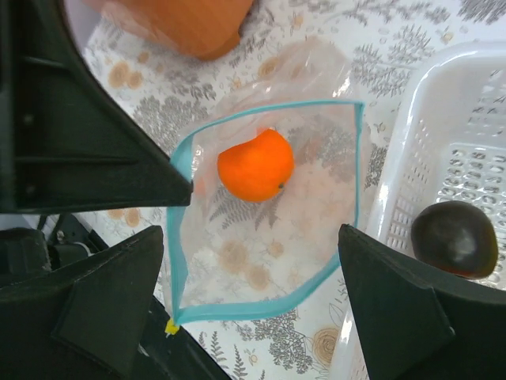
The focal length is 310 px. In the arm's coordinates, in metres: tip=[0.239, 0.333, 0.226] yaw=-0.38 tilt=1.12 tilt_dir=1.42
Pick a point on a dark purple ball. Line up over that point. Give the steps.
Dark purple ball: pixel (455, 237)
Going straight down, the gripper lands at: (334, 246)
Offset right in the image ≈ 0.103 m
Offset up in the image ≈ 0.002 m
Image right, in the arm's axes = (cos(yaw), sin(yaw)) = (cos(-0.38), sin(-0.38)) = (0.929, -0.371)
Image up, in the arm's axes = (-sin(yaw), cos(yaw)) = (0.371, 0.929)
Move = offset right · image right + offset up · image up = 0.103 · (0.929, -0.371) + 0.002 · (0.371, 0.929) = (0.096, -0.036) m
New position = tip + move = (0.239, 0.333) + (0.096, -0.036) = (0.335, 0.297) m
Length of the move = √(0.096² + (-0.036)²) = 0.103 m
Lined up before the move (within 0.02 m)? 0.103 ≥ 0.02, so no
